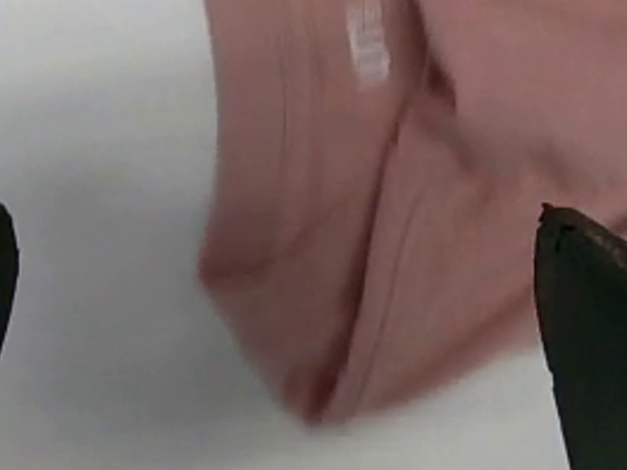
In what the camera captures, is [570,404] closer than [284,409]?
Yes

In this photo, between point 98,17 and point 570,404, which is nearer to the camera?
point 570,404

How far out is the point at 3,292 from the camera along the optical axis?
0.147m

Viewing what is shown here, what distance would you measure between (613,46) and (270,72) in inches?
3.82

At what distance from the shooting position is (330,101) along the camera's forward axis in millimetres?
261

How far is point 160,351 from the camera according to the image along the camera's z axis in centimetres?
28.3

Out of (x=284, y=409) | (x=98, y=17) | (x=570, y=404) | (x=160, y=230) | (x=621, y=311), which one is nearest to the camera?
(x=621, y=311)

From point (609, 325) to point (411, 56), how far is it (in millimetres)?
158

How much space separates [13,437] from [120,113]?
0.104m

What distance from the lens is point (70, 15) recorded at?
0.820 feet

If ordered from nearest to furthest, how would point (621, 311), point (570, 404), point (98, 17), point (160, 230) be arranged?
point (621, 311) → point (570, 404) → point (98, 17) → point (160, 230)

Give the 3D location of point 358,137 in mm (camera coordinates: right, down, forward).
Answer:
(13, -28, 263)

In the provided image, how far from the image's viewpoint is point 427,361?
0.949 ft

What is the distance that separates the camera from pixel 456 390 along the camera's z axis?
0.298m

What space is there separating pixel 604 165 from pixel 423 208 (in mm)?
54

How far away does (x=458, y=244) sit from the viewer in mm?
274

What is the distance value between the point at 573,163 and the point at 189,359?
126 millimetres

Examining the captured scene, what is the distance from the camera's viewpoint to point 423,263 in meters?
0.274

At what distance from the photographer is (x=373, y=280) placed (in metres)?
0.272

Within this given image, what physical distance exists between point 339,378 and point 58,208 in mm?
96

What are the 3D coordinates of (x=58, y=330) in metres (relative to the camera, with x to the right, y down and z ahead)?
(-0.075, 0.027, 0.278)

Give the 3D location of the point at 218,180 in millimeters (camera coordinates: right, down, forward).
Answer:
(-27, -16, 268)

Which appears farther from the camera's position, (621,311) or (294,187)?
(294,187)
